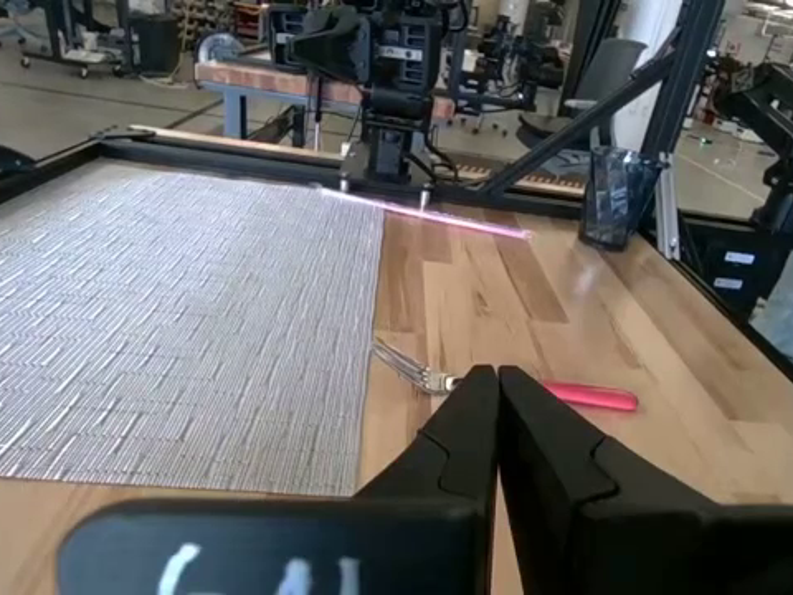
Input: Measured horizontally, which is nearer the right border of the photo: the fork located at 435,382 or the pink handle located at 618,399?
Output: The pink handle.
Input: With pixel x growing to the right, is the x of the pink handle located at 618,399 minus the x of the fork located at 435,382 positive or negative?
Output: Positive.
